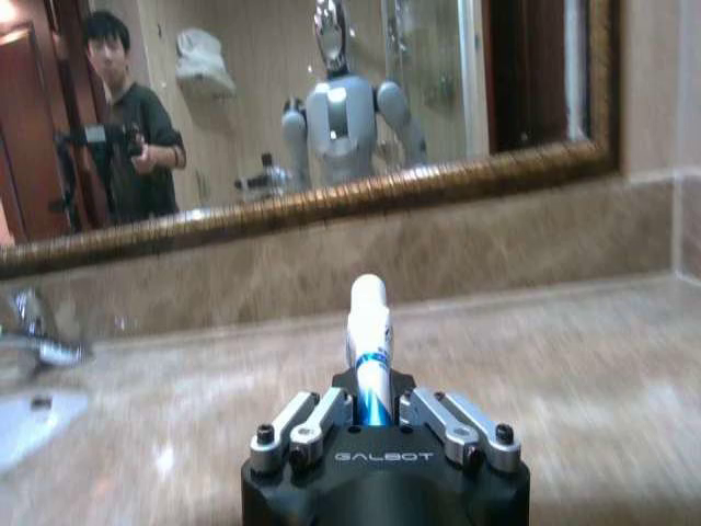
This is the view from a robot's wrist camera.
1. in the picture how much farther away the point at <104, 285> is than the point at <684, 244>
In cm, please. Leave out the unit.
17.2
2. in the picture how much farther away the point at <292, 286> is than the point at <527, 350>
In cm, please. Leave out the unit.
22.4
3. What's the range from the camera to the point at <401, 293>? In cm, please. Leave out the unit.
64.0
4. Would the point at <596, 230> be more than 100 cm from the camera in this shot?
nope
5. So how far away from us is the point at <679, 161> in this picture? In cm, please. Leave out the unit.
57.8
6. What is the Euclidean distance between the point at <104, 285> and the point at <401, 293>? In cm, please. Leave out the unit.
60.7
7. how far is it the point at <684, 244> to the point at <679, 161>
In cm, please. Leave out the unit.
10.6
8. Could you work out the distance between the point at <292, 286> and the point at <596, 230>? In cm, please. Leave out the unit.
52.5
